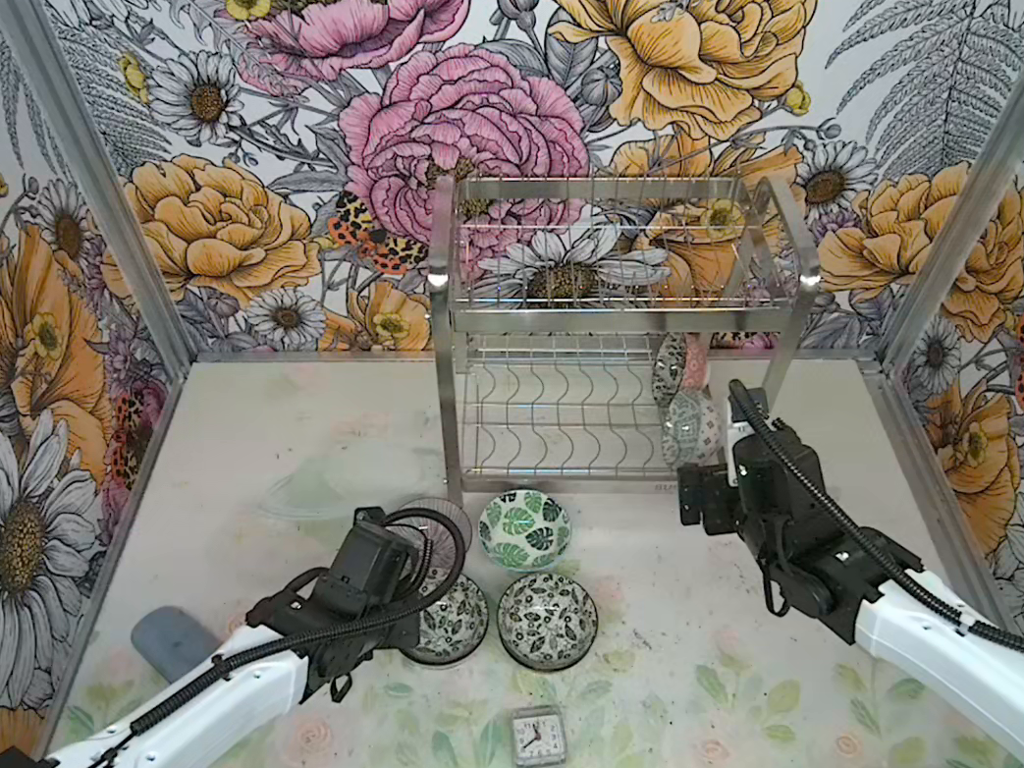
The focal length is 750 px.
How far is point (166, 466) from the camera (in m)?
1.087
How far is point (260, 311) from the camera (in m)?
1.198
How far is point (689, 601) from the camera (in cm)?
96.2
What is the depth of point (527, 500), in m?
1.002
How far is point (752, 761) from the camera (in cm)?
83.3
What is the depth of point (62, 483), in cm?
93.4
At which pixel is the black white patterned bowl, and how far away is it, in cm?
(546, 621), 90.5 cm
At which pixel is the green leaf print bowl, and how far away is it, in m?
(518, 530), 1.006 m
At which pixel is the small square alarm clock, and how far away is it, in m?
(536, 732), 0.831 m
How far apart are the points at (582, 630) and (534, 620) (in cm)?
6.1
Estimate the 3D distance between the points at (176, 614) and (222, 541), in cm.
11.2
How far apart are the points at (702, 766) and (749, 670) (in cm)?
13.2
